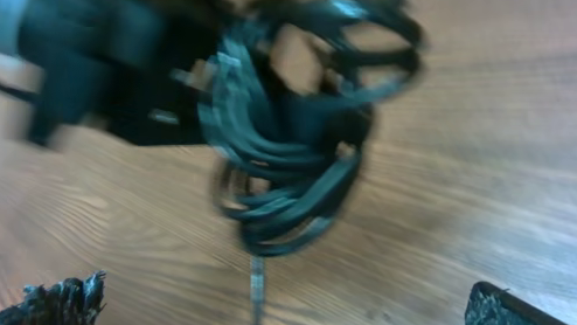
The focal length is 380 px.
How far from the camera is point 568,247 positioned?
0.826ft

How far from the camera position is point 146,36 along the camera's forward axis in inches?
4.58

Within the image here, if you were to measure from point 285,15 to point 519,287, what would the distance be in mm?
236

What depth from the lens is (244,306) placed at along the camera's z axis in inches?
13.80

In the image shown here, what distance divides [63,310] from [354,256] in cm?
26.8

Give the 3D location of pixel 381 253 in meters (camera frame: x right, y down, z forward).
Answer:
(0.076, 0.074, 0.312)

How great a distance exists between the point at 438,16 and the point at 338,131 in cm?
34.5

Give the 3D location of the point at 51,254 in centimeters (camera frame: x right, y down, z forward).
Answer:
(-35.3, 13.7, 55.7)

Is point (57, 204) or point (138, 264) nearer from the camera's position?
point (138, 264)

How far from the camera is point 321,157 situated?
136mm

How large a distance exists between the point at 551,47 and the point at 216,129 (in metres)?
0.327

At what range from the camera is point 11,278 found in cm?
58.0

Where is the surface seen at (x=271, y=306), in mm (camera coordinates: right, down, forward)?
(-15, 128, 337)

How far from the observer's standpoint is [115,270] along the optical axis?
467 mm

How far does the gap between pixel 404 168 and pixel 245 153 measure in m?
0.232

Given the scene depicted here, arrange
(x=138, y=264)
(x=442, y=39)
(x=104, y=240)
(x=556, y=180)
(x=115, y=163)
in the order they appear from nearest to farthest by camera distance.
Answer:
(x=556, y=180)
(x=442, y=39)
(x=138, y=264)
(x=104, y=240)
(x=115, y=163)

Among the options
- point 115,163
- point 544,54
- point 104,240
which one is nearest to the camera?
point 544,54

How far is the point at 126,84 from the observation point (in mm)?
137

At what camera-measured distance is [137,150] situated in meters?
0.582

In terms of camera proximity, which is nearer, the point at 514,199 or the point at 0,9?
the point at 0,9

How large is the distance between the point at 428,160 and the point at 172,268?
0.958 ft

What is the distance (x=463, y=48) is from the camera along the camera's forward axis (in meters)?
0.375

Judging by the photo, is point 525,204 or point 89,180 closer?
point 525,204
